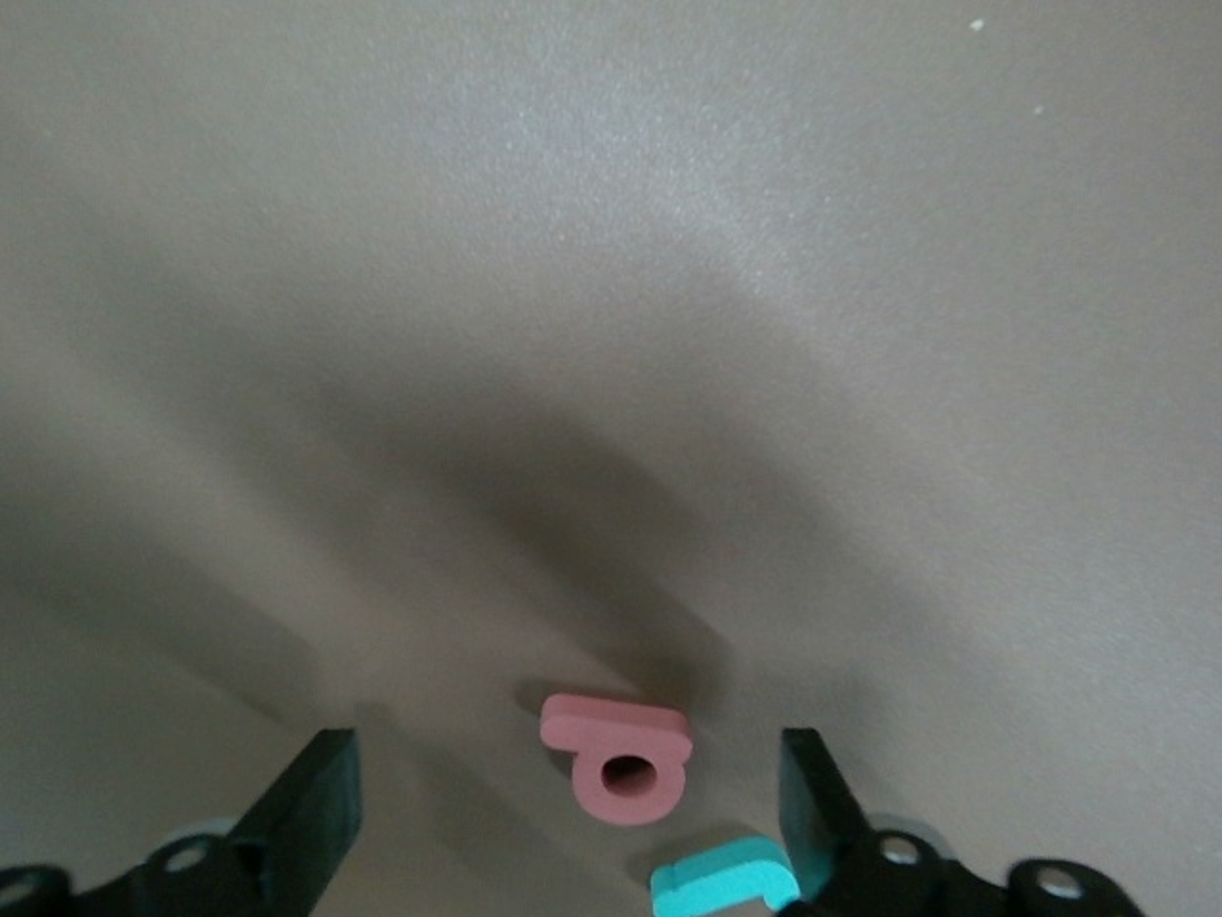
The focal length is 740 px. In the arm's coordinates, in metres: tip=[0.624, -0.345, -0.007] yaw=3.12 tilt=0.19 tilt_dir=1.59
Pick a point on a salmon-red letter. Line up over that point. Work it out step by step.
Salmon-red letter: pixel (615, 753)
Going straight down, the gripper lands at: (570, 746)
Offset right in the picture: about 0.010 m
Offset up in the picture: about 0.004 m
Picture right, in the arm's axes = (cos(yaw), sin(yaw)) = (cos(3.12), sin(3.12)) = (-1.000, 0.022)
Picture up, in the arm's axes = (-sin(yaw), cos(yaw)) = (-0.022, -1.000)
Move = offset right * picture right + offset up * picture up = 0.010 * (-1.000, 0.022) + 0.004 * (-0.022, -1.000) = (-0.010, -0.004) m
New position = tip + move = (0.624, -0.345) + (-0.010, -0.004) = (0.614, -0.349) m
Distance to move = sqrt((-0.010)^2 + (-0.004)^2) = 0.011 m
Lined up before the move (within 0.02 m)? 0.011 < 0.02, so yes
